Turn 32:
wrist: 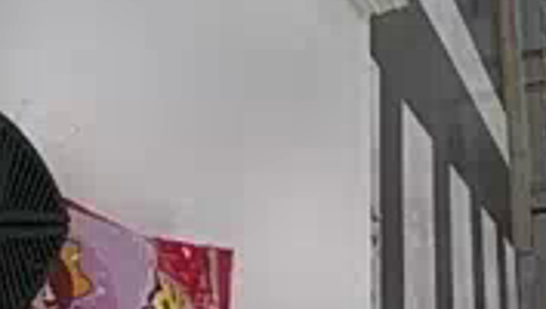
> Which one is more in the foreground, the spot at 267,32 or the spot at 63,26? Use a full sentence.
Of the spot at 267,32 and the spot at 63,26, the one in front from the camera's view is the spot at 63,26.
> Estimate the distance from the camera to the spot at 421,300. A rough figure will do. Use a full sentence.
The camera is separated from the spot at 421,300 by 333 cm.
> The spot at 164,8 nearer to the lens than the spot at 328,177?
yes
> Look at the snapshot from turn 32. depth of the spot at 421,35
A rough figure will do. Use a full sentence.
The distance from the camera to the spot at 421,35 comes out to 401 cm.
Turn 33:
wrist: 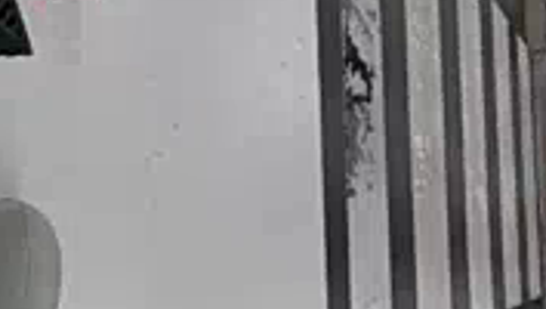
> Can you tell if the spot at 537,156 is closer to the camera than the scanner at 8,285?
no
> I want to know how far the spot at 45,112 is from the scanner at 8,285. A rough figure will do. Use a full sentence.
The actual distance between the spot at 45,112 and the scanner at 8,285 is close to 12 cm.
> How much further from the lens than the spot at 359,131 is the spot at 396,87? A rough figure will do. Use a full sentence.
The camera's distance to the spot at 396,87 is greater than its distance to the spot at 359,131 by 42 cm.
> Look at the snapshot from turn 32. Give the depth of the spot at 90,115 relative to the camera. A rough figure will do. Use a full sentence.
The camera depth at the spot at 90,115 is 32 cm.
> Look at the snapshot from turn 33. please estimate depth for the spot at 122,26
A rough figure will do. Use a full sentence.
The distance between the lens and the spot at 122,26 is 41 cm.
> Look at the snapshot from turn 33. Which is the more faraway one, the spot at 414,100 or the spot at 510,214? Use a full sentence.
Depth comparison of the spot at 414,100 and the spot at 510,214: the farther is the spot at 510,214.
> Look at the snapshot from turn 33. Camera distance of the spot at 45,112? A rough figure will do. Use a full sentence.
Relative to the camera, the spot at 45,112 sits at a depth of 35 cm.
